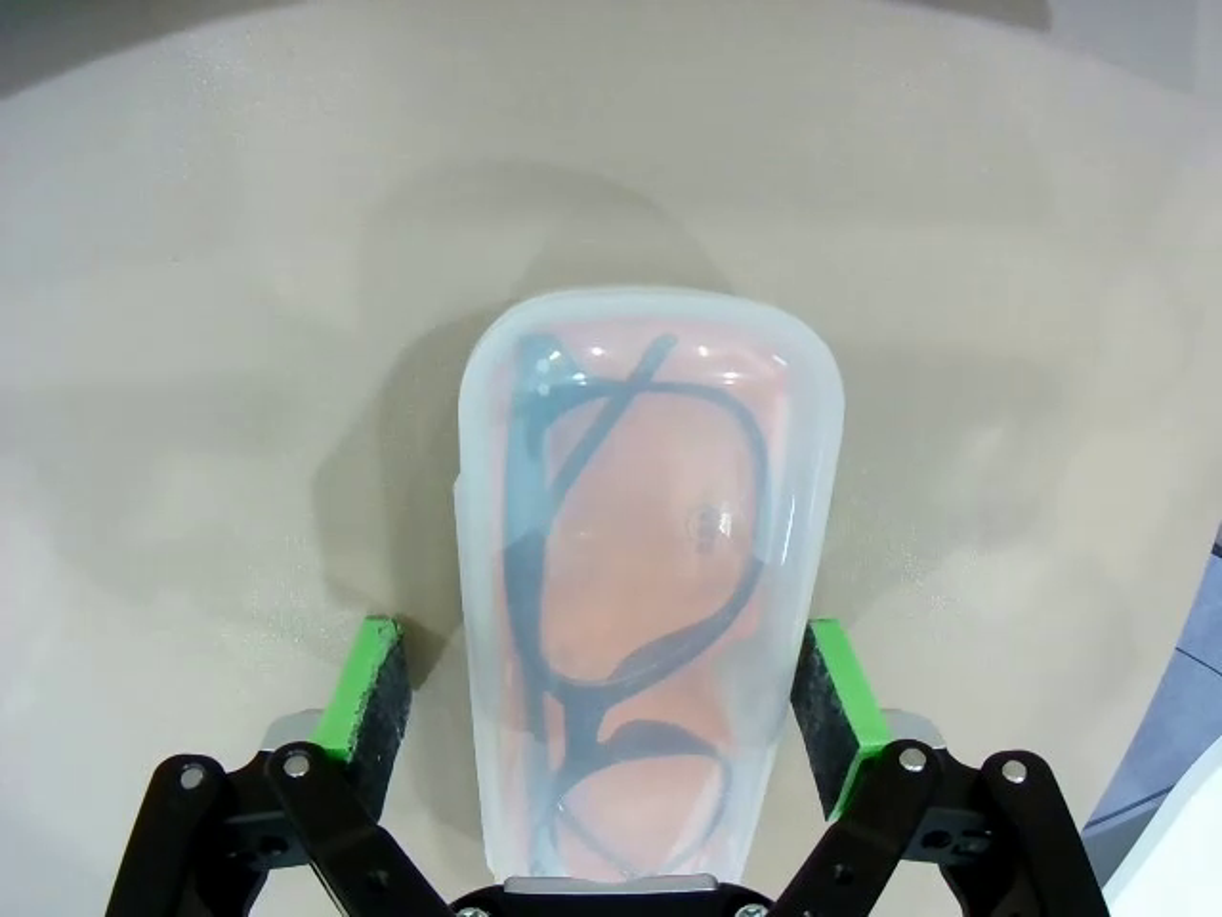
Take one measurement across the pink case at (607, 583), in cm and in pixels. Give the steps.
Real span ≈ 6.6 cm
Edge pixels: (461, 581), (812, 588)
Span in the image = √((812 − 461)² + (588 − 581)²) = 351 px
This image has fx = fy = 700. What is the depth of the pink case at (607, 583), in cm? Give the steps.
Depth = focal length × real span ÷ span in the image = 700 × 6.6 ÷ 351 = 13.2 cm
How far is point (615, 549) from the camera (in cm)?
12.2
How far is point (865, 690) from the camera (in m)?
0.11
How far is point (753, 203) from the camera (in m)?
0.12
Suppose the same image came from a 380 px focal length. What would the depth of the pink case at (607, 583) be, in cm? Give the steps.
Depth = focal length × real span ÷ span in the image = 380 × 6.6 ÷ 351 = 7.1 cm
